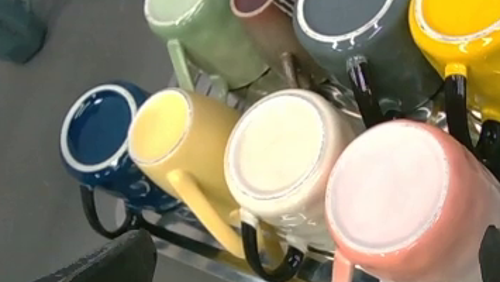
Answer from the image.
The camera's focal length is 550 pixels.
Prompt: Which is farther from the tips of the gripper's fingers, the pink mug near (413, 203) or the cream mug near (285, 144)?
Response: The cream mug

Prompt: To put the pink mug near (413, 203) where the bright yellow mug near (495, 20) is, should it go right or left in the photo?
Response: Right

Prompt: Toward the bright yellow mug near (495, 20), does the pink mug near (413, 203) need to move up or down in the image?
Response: Up

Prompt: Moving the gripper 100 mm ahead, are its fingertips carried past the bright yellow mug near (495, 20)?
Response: No

